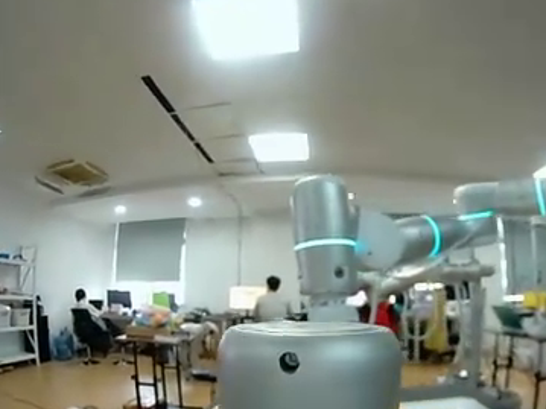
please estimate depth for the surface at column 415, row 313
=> 4.162 m.
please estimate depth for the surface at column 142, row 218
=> 5.351 m.
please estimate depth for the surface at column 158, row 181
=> 4.392 m.
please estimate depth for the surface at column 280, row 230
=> 5.043 m.
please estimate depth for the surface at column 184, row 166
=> 3.984 m.
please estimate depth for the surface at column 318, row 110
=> 2.863 m.
